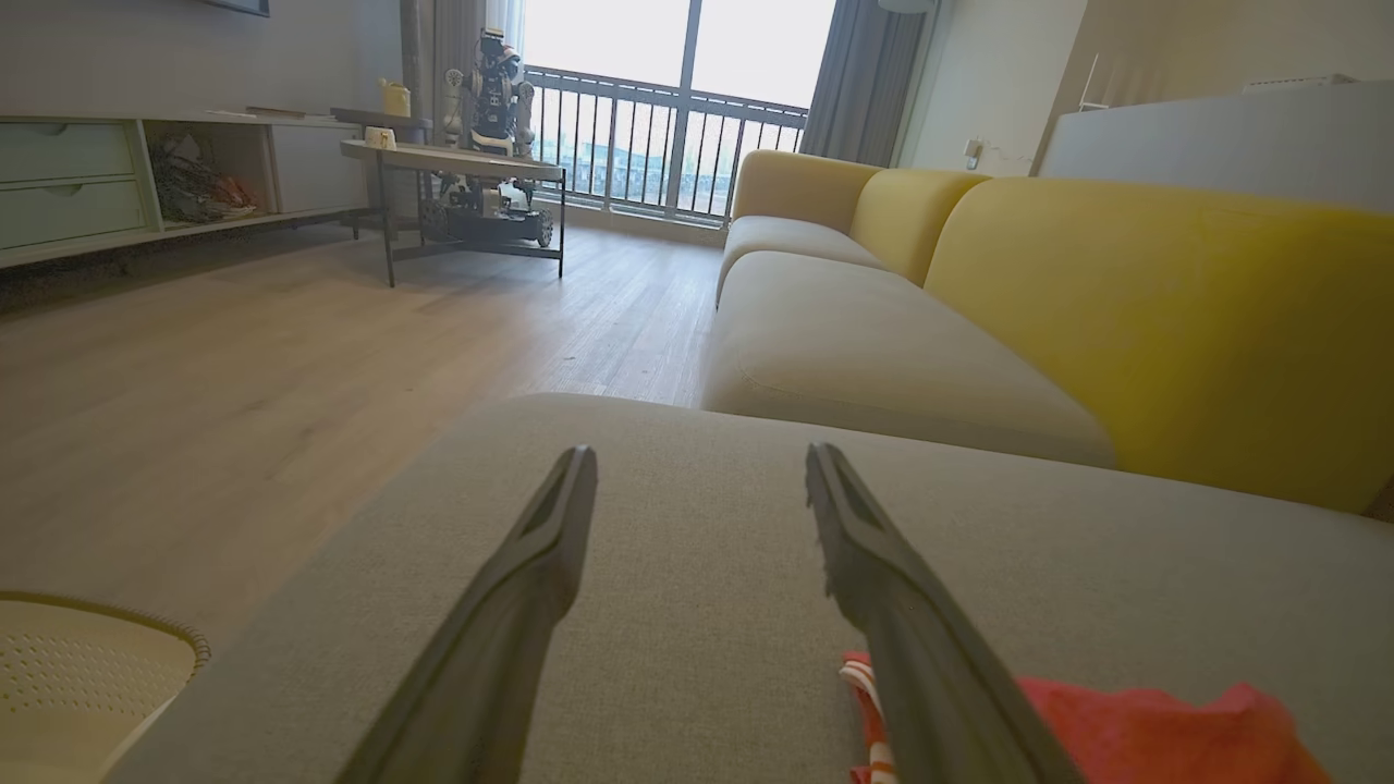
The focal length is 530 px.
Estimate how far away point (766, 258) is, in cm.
144.3
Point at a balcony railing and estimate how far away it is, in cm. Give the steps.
Pixel: (650, 143)
Opposite edges: (648, 211), (668, 86)
Apparent size = sqrt((668 - 648)^2 + (211 - 86)^2) = 127 px
Actual size ≈ 78.5 cm
Depth = focal length * actual size / apparent size = 530 * 78.5 / 127 = 327.6 cm
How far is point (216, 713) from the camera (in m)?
0.22
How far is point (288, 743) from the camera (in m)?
0.21
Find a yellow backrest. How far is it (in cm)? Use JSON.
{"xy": [1193, 303], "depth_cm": 67.4}
